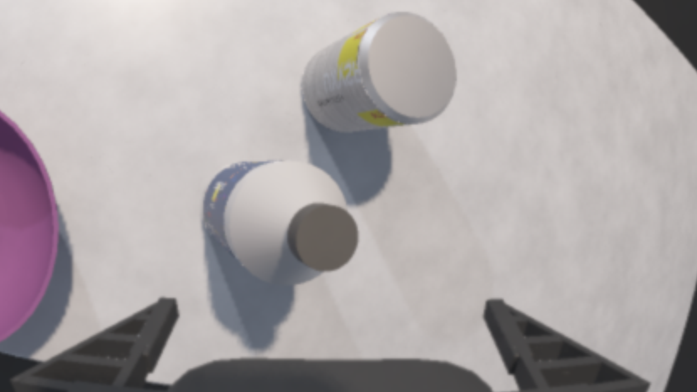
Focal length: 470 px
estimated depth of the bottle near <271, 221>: 8.8 inches
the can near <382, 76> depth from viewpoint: 11.0 inches
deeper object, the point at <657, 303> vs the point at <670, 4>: the point at <670, 4>
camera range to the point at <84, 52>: 11.8 inches
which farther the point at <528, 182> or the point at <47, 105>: the point at <528, 182>
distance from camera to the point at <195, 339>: 13.8 inches
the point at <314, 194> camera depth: 9.1 inches
